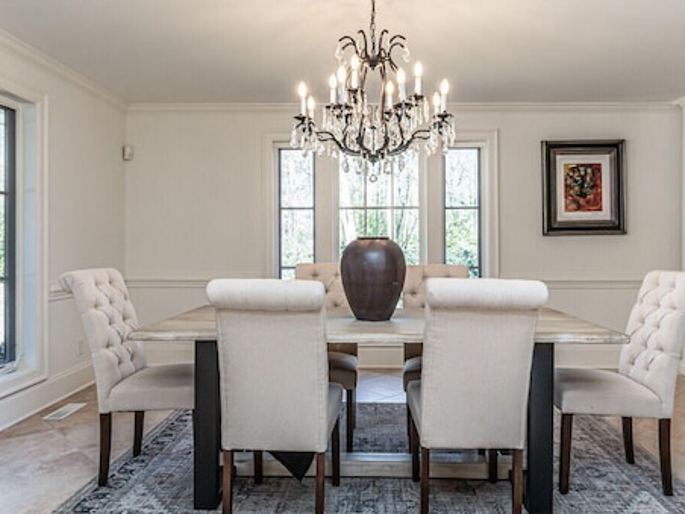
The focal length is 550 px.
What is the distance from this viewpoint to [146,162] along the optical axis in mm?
4889

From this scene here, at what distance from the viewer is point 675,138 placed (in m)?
4.62

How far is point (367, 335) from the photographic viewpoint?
7.04 ft

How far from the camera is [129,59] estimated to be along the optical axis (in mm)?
3692

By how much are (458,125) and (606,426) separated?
8.85 feet

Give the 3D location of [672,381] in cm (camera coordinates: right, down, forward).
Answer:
(141, 53, 227)

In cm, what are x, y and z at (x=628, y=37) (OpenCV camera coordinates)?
(169, -130, 312)

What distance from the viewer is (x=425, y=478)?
1983 mm

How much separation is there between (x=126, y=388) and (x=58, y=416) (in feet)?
4.70

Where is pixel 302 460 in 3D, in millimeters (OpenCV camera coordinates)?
(-165, 853, 2330)

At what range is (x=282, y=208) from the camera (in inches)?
195

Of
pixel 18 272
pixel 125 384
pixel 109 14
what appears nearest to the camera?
pixel 125 384

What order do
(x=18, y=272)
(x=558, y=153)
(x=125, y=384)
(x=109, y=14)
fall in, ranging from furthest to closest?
1. (x=558, y=153)
2. (x=18, y=272)
3. (x=109, y=14)
4. (x=125, y=384)

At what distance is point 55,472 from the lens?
266cm

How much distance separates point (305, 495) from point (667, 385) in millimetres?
1609

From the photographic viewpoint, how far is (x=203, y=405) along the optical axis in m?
2.24

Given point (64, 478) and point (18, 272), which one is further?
point (18, 272)

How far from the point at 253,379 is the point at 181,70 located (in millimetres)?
2732

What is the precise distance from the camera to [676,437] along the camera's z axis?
118 inches

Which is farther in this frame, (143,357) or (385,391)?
(385,391)

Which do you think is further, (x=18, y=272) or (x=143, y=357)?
(x=18, y=272)

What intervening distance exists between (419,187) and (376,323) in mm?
2581

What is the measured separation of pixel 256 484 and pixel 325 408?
0.77m
